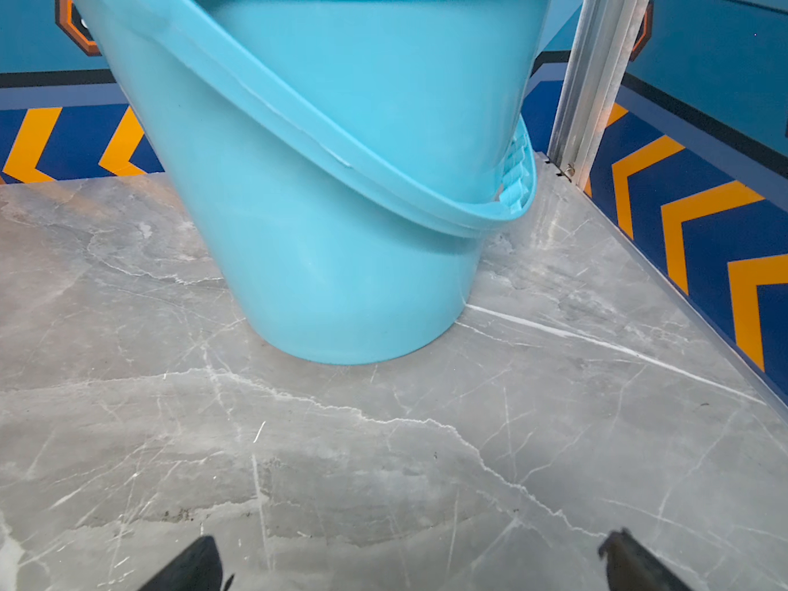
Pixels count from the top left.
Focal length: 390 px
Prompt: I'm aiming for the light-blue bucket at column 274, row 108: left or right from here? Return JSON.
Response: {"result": "left"}

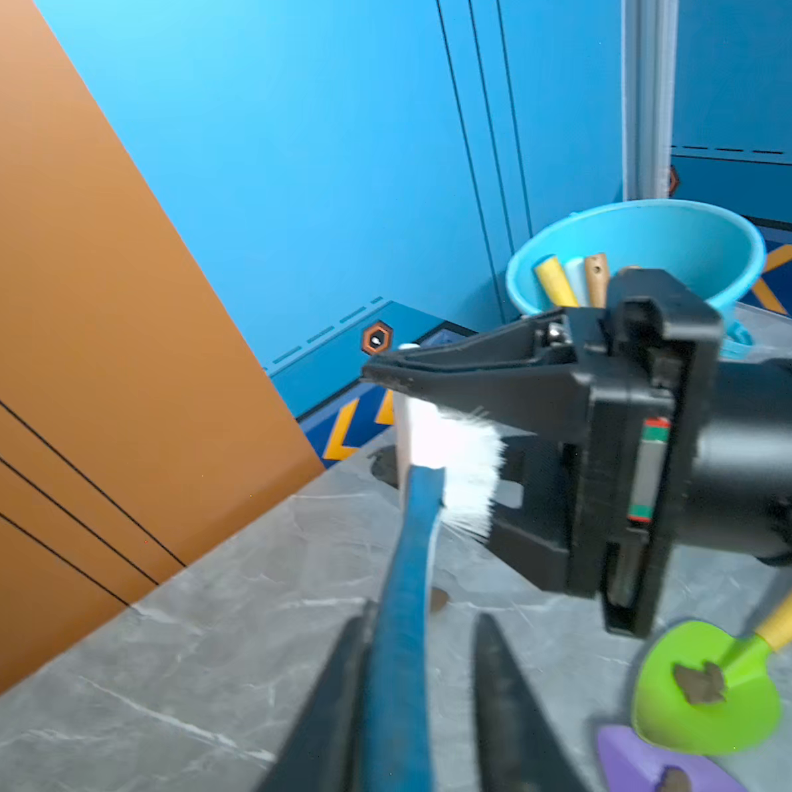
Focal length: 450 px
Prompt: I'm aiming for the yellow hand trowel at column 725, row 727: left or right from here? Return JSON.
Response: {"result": "right"}

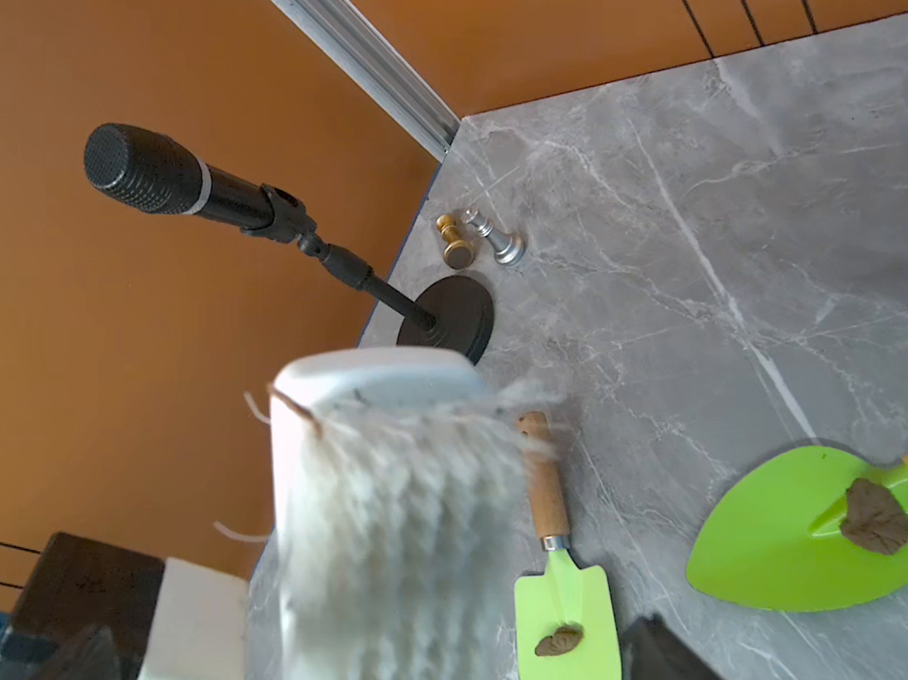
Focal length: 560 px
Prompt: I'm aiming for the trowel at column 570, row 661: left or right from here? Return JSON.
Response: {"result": "right"}

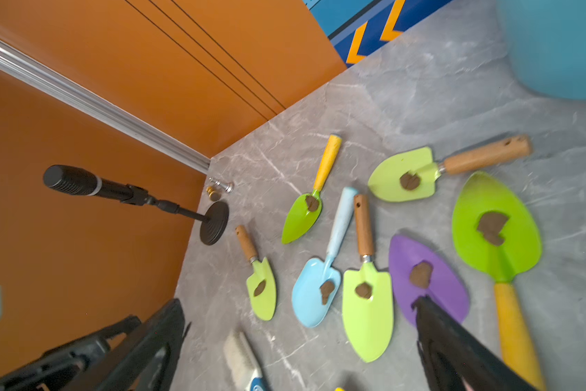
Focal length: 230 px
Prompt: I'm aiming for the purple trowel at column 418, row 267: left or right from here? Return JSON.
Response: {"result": "right"}

